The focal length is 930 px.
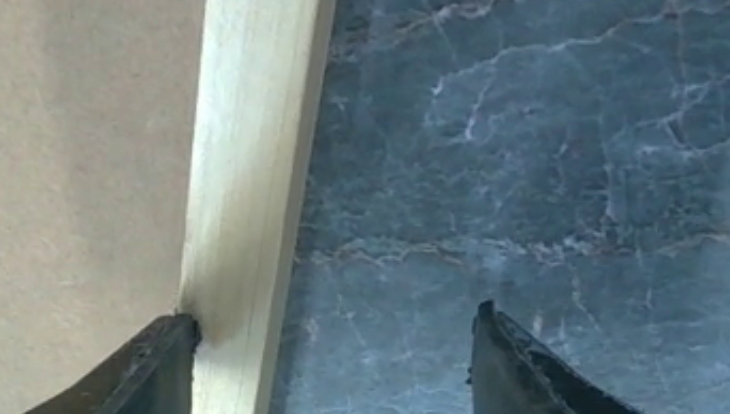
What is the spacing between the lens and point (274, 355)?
16.8 cm

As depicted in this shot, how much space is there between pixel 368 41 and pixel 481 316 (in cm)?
4.5

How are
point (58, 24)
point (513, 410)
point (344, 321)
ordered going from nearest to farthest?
point (513, 410), point (58, 24), point (344, 321)

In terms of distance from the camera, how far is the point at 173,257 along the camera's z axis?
0.156 m

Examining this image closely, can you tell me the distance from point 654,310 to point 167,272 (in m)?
0.081

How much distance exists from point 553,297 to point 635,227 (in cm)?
1.8

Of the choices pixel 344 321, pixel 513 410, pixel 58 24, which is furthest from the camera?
pixel 344 321

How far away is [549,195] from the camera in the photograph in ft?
0.475

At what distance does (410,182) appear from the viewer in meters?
0.148

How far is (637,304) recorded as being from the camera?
0.151 metres

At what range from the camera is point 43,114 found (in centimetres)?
14.5

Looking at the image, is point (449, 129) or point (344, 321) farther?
point (344, 321)

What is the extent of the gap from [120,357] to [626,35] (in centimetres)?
8.2

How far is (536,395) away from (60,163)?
0.087 m

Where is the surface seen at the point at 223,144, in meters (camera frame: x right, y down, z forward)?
(-0.022, -0.010, 0.143)

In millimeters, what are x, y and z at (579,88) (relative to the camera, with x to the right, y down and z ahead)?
(31, -17, 136)

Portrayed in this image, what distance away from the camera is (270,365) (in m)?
0.169

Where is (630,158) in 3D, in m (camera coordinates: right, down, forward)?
(0.040, -0.007, 0.139)

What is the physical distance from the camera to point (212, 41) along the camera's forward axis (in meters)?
0.136

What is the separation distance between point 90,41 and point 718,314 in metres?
0.107

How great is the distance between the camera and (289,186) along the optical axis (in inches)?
5.80

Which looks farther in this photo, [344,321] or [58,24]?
[344,321]
